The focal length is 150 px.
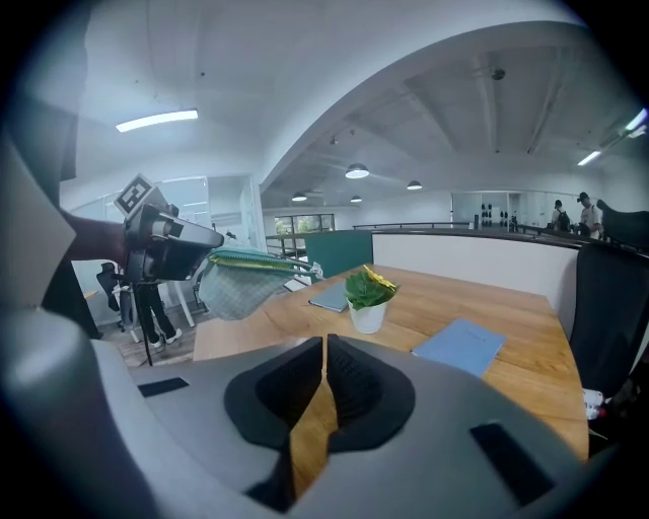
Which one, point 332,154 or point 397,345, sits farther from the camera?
point 332,154

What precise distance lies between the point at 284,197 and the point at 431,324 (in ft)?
16.574

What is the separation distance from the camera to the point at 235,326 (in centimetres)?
46.1

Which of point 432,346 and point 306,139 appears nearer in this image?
point 432,346

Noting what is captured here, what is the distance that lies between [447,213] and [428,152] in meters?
2.135

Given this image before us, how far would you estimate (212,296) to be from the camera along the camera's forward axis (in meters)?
0.213

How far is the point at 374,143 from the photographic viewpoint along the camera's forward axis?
3.175 m

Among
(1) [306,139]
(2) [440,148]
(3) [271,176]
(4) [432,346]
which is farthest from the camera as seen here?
(2) [440,148]

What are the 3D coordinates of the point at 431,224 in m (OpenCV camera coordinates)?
(3.671, -1.296, 4.648)

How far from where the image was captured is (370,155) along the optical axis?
3.739 metres

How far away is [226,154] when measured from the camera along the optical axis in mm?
2308

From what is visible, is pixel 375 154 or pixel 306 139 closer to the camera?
pixel 306 139

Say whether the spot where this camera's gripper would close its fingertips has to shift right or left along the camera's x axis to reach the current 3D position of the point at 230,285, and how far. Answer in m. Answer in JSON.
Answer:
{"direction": "left", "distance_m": 0.141}

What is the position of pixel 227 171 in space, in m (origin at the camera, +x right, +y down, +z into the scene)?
(-1.909, -1.746, 2.419)

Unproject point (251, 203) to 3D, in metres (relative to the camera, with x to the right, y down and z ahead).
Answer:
(-1.553, -1.227, 2.913)

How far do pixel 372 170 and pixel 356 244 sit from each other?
4.668 meters

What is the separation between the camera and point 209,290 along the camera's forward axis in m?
0.211

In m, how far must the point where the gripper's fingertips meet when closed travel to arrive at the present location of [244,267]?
0.160

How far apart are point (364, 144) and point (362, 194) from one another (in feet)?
6.837

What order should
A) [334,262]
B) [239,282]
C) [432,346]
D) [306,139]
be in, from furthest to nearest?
[306,139]
[334,262]
[432,346]
[239,282]

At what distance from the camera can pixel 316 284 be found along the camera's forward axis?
2.534ft

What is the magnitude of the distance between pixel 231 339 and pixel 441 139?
509.9 cm

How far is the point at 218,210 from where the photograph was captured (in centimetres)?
302.3

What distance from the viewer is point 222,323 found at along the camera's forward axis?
481mm

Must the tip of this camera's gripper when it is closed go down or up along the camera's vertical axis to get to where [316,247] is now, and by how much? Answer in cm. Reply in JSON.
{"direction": "up", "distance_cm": 17.4}

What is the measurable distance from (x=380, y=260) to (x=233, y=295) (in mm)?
880

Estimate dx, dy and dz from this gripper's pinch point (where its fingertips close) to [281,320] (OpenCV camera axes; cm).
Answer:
(-14.4, 14.8, 38.2)
